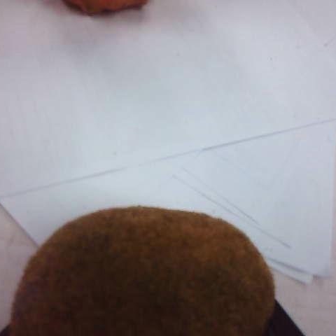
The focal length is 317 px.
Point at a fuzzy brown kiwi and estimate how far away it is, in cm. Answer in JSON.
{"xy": [143, 276], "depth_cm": 8.0}
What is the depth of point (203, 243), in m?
0.089
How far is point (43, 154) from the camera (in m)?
0.141
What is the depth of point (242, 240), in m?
0.096
